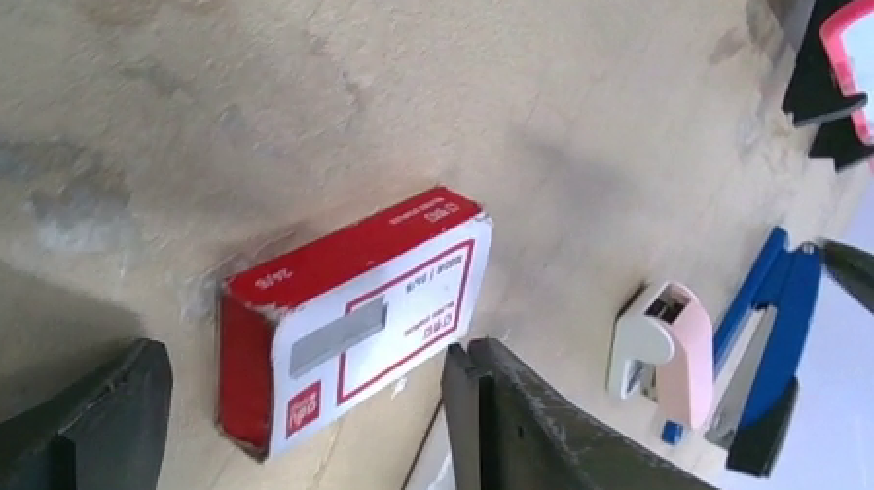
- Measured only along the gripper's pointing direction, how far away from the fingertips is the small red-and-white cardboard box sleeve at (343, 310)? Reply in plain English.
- Measured along the approach axis, the fingertips are short of the small red-and-white cardboard box sleeve at (343, 310) by 1.6 cm.
